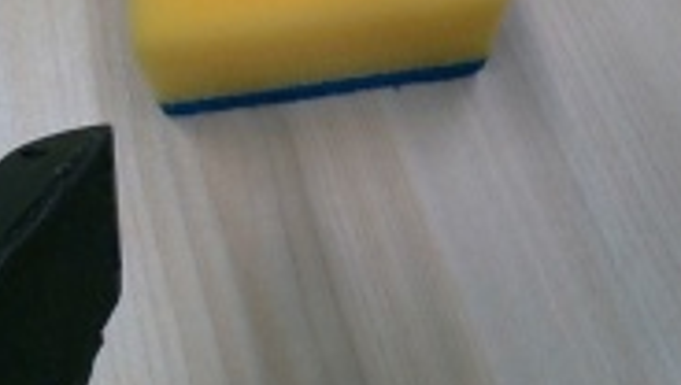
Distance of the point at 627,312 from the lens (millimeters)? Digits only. 159
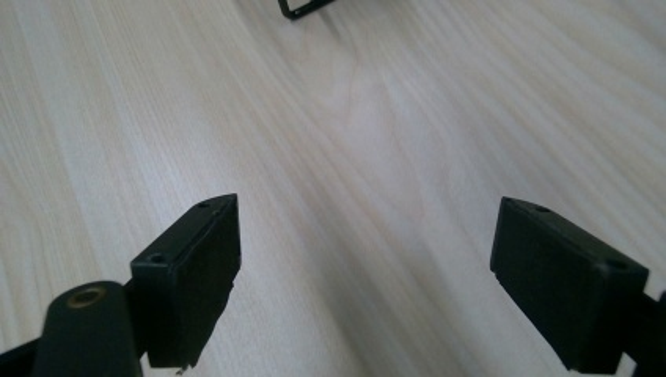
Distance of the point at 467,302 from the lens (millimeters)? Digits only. 131
